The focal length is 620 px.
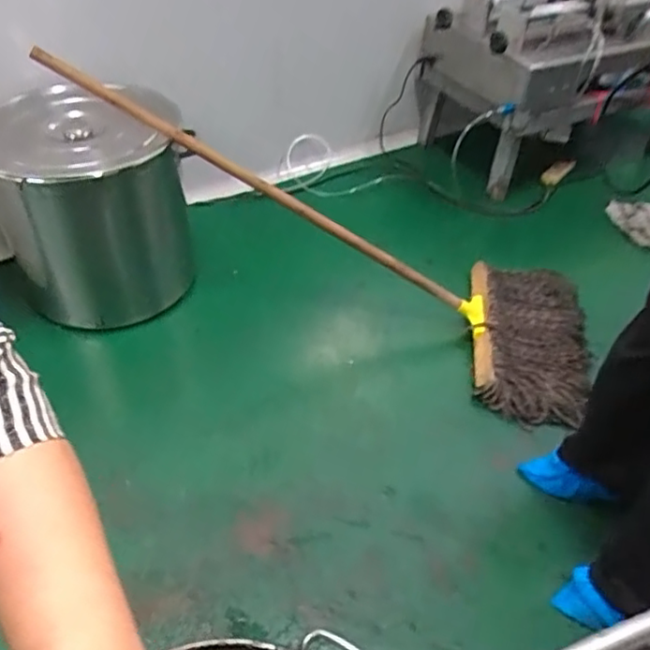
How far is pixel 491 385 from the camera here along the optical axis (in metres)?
1.387

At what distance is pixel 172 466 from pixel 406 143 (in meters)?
1.443

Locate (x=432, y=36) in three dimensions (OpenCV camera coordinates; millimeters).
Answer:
(325, -877, 1861)

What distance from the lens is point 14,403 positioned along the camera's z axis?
13.40 inches

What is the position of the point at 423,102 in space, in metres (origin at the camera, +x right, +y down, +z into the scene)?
(0.350, -0.789, 2.179)

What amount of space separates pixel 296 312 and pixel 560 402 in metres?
0.735

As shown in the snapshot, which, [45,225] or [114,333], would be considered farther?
[114,333]

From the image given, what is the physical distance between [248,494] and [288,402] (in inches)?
10.80

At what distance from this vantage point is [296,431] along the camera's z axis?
1.407 meters

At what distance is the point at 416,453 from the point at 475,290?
555mm

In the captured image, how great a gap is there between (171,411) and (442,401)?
0.621 metres

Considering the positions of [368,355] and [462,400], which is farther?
[368,355]

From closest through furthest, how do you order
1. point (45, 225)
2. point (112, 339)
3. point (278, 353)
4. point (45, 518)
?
point (45, 518) < point (45, 225) < point (112, 339) < point (278, 353)

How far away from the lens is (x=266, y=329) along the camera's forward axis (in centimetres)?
172.2

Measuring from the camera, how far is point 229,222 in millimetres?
1775

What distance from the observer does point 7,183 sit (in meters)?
1.304

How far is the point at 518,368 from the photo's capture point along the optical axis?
55.74 inches

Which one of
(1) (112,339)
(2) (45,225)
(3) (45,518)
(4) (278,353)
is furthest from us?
(4) (278,353)

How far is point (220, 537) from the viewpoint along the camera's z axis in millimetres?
1184

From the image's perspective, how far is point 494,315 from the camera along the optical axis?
157.5 cm

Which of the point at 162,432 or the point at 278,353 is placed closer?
the point at 162,432

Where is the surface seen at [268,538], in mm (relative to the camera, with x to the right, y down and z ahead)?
(-109, 409, 1197)

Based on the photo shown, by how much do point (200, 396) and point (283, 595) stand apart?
539 mm
